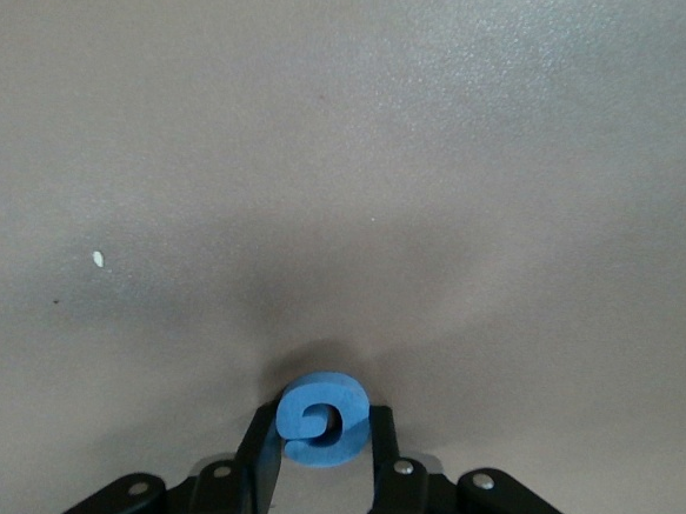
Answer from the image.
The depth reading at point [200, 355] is 152 millimetres.
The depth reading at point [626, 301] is 144 millimetres.
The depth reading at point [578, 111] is 134 millimetres.
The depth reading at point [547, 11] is 129 millimetres.
